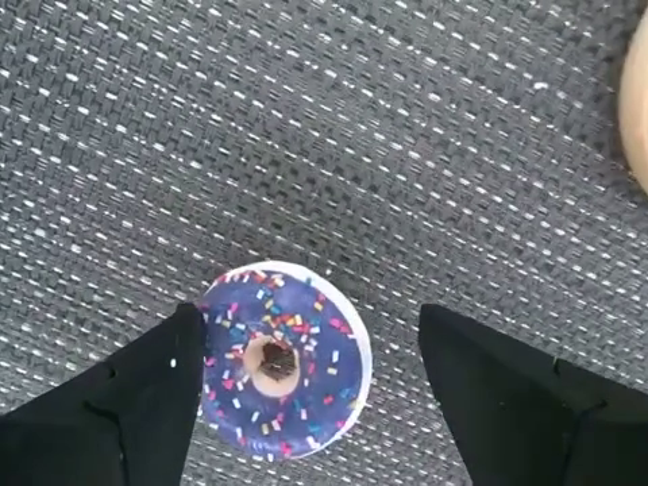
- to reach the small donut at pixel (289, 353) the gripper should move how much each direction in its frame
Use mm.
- 7 mm left, 2 mm down and 10 mm back, gripper frame.
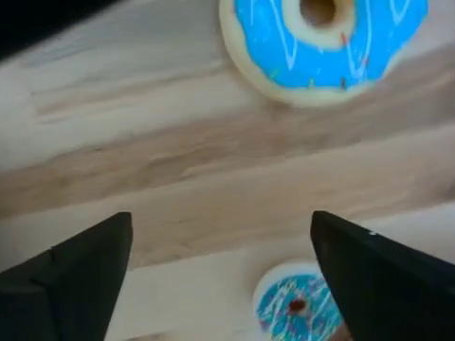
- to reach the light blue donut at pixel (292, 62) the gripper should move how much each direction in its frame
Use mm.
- 29 mm right, 56 mm up and 38 mm forward, gripper frame.
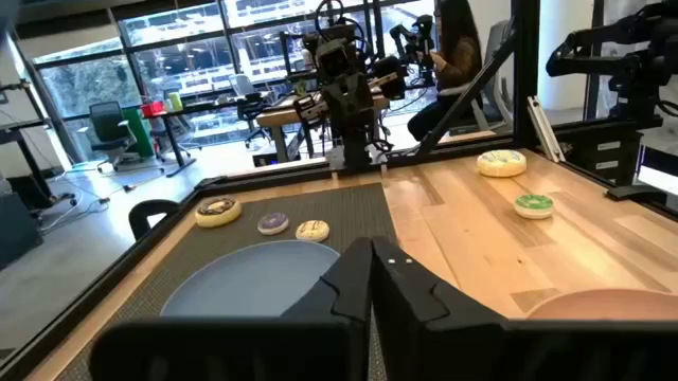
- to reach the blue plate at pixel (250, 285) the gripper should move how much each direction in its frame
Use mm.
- 126 mm left, 200 mm down and 272 mm forward, gripper frame.
